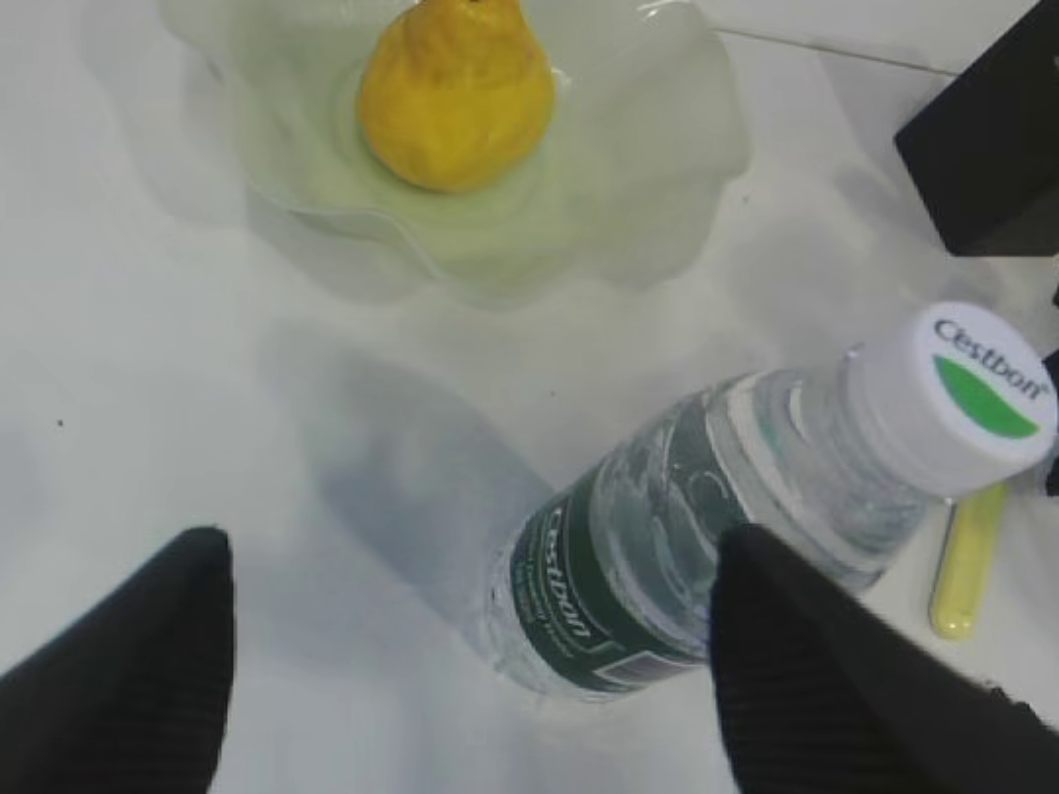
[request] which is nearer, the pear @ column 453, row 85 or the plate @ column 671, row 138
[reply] The pear.
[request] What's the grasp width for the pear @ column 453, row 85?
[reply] About 7.0 centimetres.
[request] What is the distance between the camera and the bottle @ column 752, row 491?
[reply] About 19.7 centimetres.
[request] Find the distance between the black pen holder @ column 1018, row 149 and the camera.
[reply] About 43.1 centimetres.
